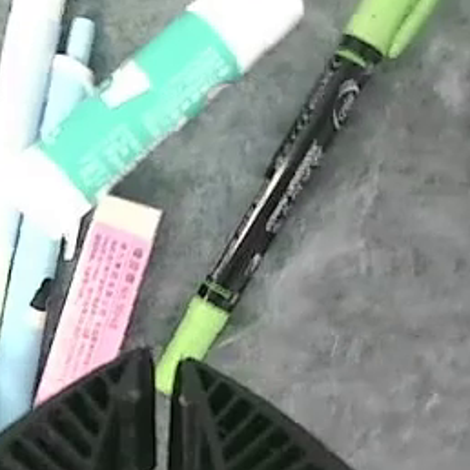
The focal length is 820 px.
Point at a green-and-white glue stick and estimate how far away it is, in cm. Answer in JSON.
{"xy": [250, 10], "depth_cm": 19.6}
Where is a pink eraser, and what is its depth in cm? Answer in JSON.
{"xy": [121, 237], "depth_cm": 20.2}
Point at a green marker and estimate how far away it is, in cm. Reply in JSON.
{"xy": [399, 0], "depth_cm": 20.4}
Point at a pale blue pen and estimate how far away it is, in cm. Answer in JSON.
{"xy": [35, 261], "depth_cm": 20.7}
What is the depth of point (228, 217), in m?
0.215
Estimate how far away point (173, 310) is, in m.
0.216
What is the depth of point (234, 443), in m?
0.116
